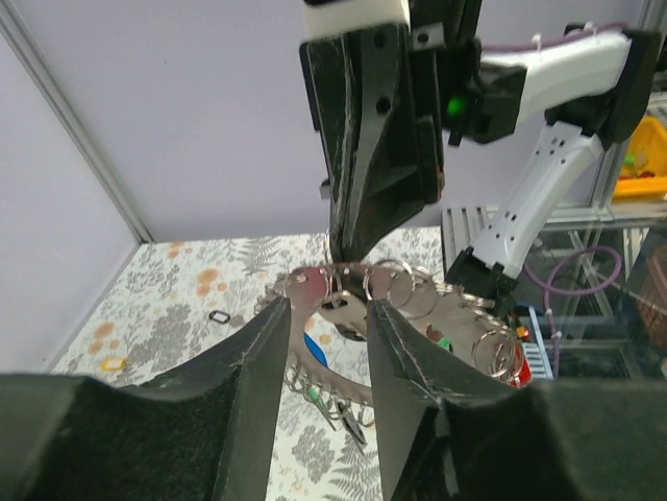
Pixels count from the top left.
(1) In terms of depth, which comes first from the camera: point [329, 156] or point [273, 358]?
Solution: point [273, 358]
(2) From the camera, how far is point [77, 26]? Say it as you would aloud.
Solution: seventy-one centimetres
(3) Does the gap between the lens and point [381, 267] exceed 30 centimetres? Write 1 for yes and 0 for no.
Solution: 0
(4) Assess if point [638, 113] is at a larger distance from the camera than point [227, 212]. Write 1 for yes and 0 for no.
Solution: 0
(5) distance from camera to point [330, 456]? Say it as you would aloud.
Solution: fifty-three centimetres
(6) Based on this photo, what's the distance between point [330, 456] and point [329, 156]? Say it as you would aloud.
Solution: forty-five centimetres
